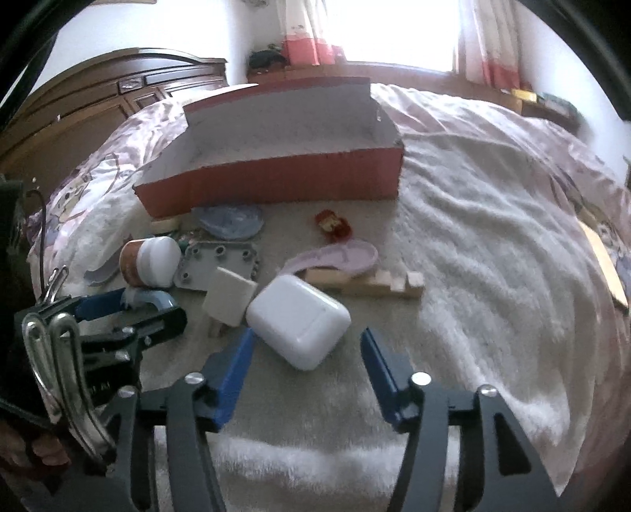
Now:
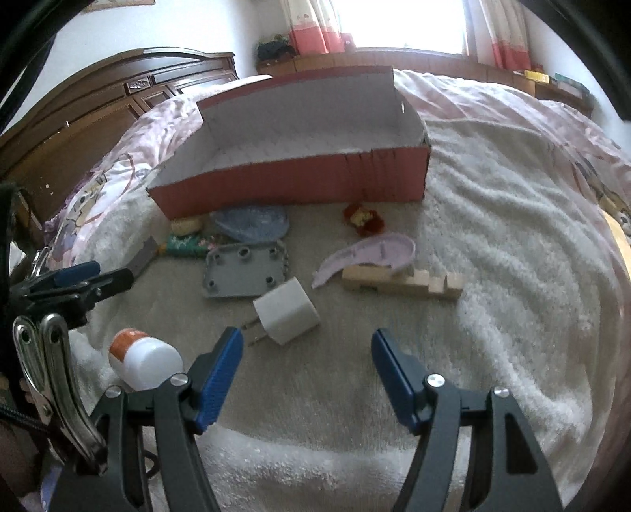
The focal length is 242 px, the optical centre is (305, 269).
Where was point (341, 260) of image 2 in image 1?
[305, 261]
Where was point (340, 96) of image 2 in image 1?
[322, 107]
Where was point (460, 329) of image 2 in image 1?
[425, 332]
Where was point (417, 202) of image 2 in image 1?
[387, 210]
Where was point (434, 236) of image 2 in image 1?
[402, 243]
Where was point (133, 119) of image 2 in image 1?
[122, 119]
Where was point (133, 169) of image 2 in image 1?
[117, 170]
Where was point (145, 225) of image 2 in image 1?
[126, 223]
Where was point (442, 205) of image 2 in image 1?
[412, 214]
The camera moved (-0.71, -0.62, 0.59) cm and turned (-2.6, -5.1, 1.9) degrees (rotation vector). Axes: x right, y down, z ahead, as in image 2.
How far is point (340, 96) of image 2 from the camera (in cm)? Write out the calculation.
Match in image 1: (322, 107)
Lens distortion: too large to triangulate
Depth by eye: about 24.6 cm
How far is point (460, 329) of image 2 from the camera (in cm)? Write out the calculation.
Match in image 1: (425, 332)
Lens distortion: too large to triangulate
Depth by eye: about 11.7 cm
